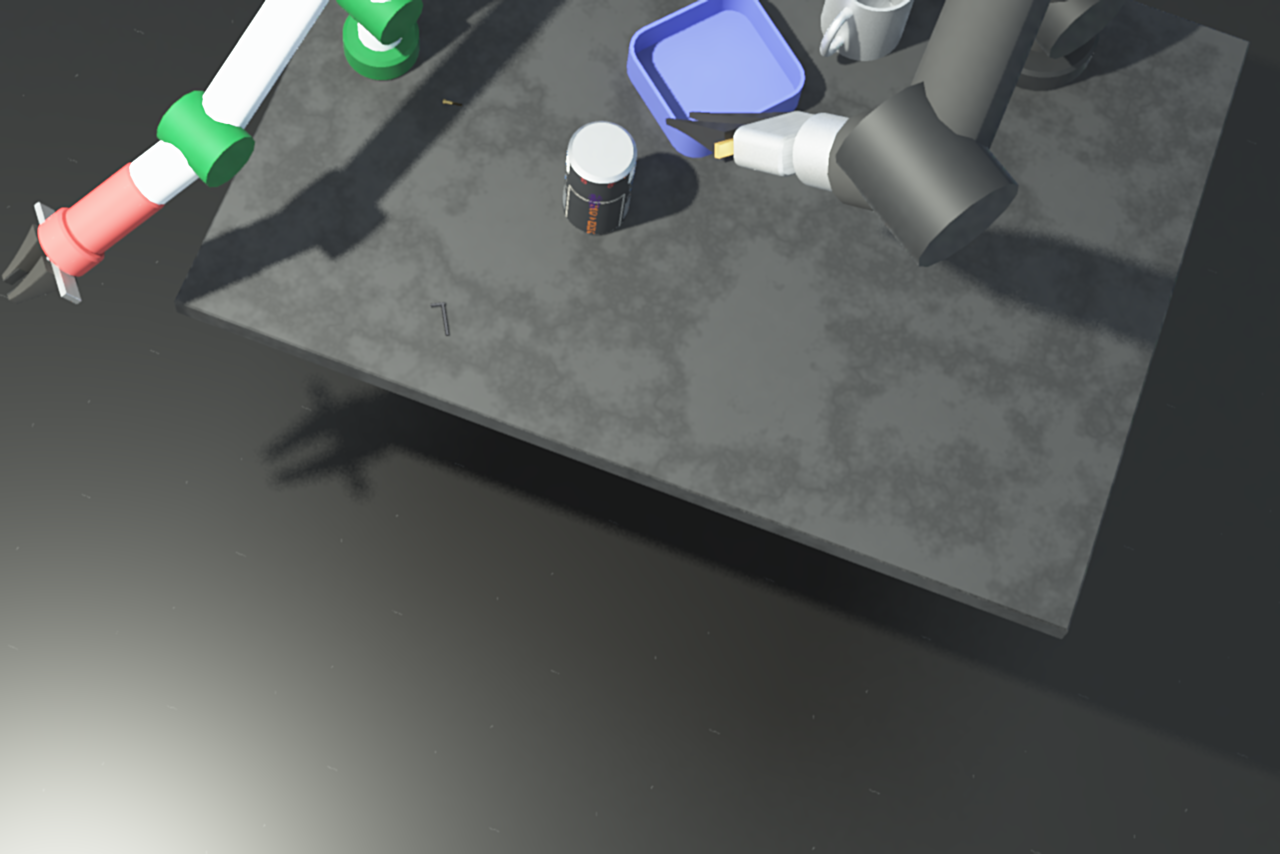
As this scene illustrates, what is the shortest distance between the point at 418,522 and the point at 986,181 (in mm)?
1259

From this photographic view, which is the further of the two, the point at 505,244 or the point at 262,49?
the point at 505,244

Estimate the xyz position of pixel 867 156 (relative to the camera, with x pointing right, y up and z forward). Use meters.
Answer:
(0.174, 0.207, 1.844)

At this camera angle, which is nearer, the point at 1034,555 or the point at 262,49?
the point at 262,49

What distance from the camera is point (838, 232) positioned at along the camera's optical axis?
2417 mm

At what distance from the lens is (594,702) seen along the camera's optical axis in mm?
2860

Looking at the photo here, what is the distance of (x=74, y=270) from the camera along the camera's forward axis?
2.159m

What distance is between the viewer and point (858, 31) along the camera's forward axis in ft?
7.992

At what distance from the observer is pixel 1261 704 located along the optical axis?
9.581 feet

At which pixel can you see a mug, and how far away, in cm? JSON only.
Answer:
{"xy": [863, 27], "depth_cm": 242.7}

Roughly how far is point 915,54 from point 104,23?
3.855 ft

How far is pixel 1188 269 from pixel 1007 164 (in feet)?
2.444

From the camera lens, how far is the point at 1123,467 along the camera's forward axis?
3.016 metres

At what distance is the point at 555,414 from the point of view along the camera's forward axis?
7.629ft

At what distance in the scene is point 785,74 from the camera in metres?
2.472

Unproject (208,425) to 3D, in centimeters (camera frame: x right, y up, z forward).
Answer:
(-52.7, 0.2, 294.5)

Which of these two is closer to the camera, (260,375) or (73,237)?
(73,237)

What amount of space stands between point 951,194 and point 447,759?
124.2cm
